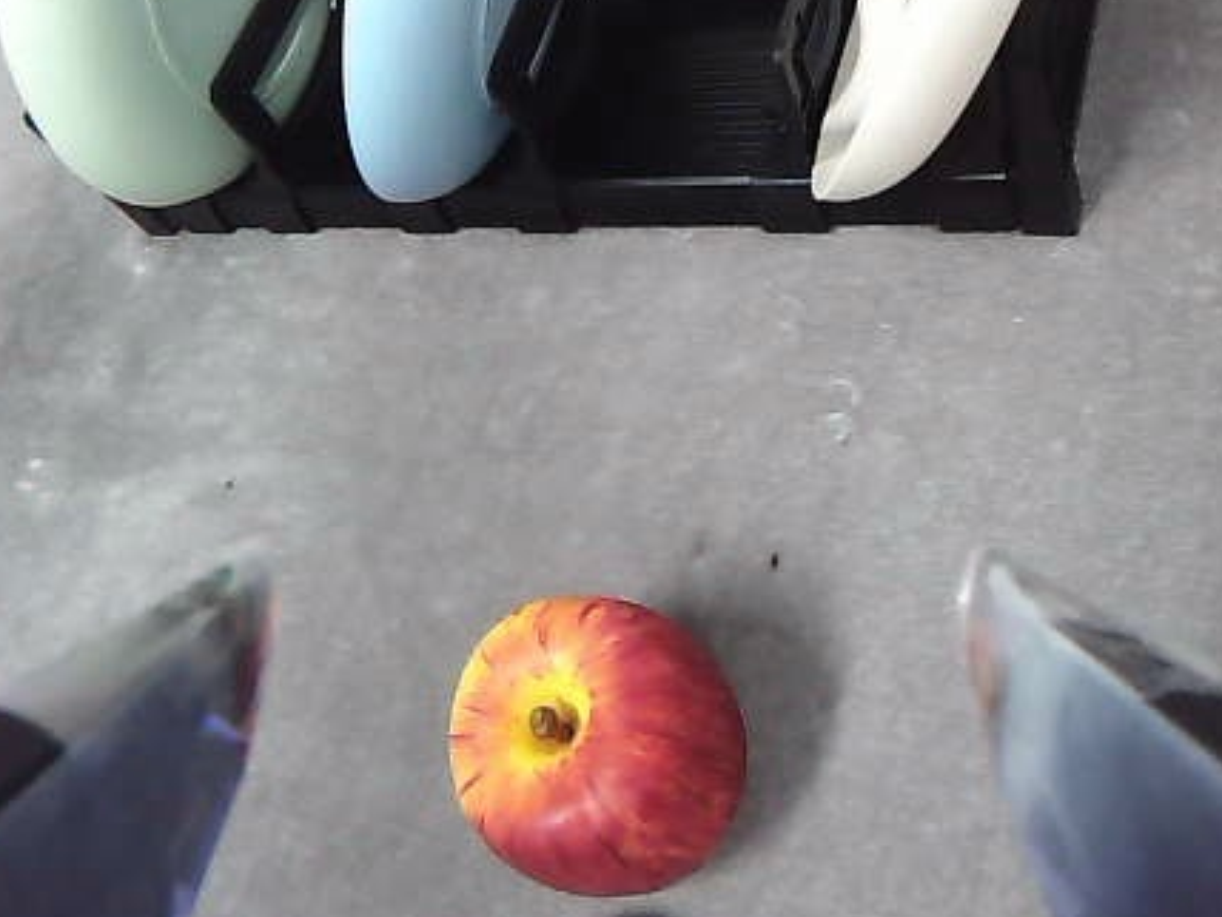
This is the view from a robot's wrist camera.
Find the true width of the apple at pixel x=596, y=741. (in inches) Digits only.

2.8

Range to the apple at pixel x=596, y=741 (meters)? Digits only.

0.294

